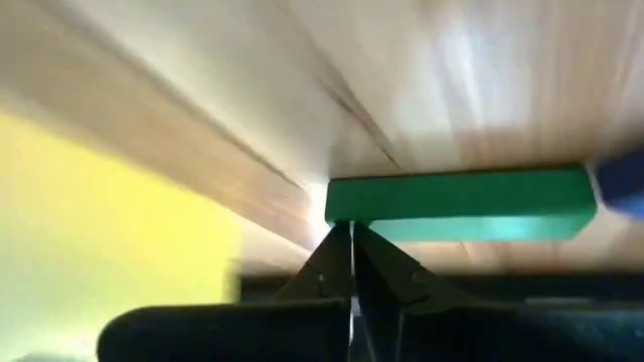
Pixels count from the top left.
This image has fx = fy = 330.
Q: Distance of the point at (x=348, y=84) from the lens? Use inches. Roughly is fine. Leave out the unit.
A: 3
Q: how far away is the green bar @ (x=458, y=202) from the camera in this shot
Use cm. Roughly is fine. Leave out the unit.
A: 10
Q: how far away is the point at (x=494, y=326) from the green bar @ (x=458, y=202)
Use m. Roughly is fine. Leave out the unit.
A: 0.06
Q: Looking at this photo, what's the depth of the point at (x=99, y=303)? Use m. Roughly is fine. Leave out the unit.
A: 0.10
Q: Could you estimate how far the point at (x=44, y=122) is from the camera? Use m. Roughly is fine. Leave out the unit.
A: 0.09
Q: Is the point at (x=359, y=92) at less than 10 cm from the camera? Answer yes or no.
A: yes
